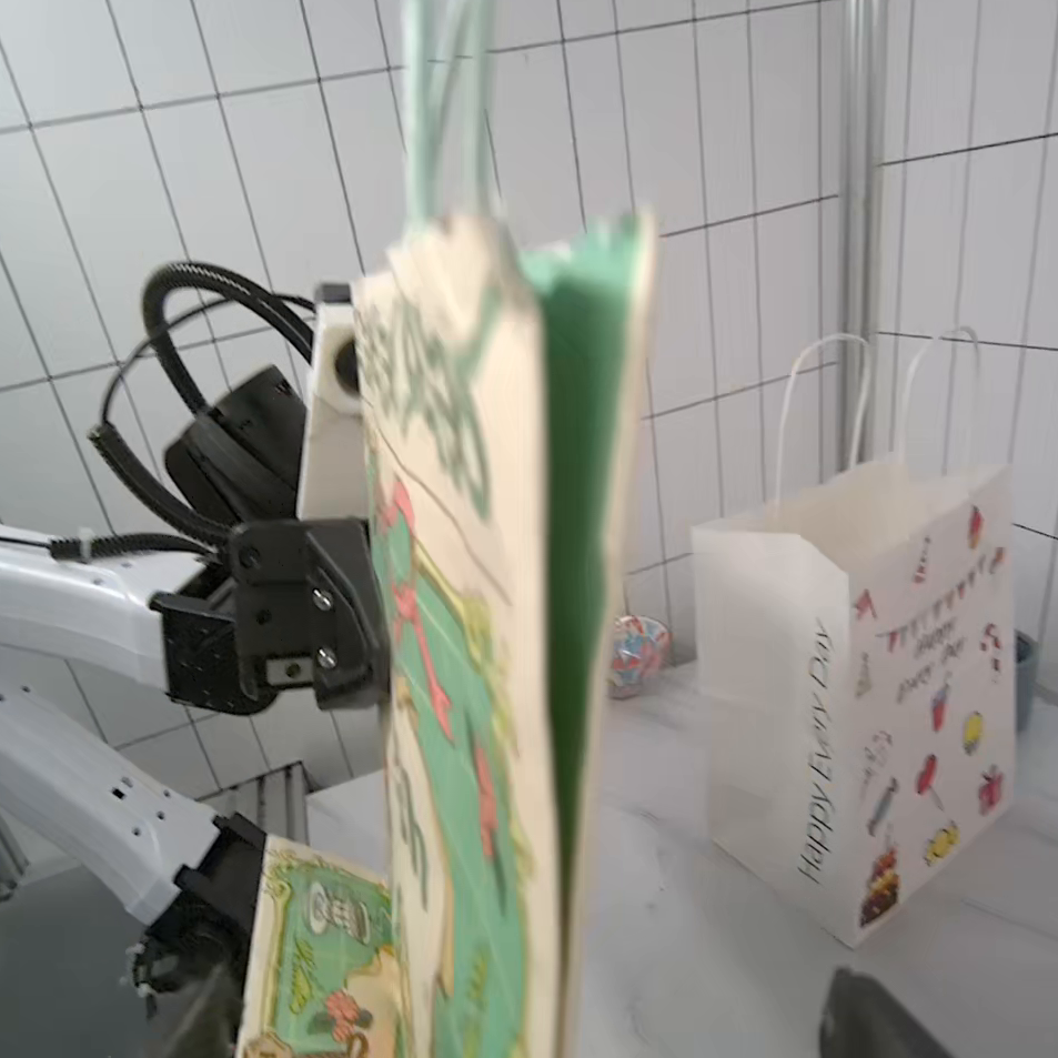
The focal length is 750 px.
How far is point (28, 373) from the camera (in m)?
0.613
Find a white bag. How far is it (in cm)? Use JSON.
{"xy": [852, 585], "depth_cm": 42.0}
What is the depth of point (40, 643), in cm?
42.2
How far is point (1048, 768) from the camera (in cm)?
63.4
